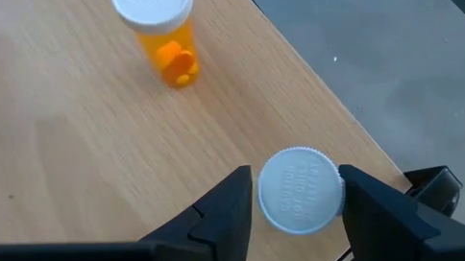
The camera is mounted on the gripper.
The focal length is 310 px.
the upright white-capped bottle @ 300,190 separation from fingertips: 1.6 centimetres
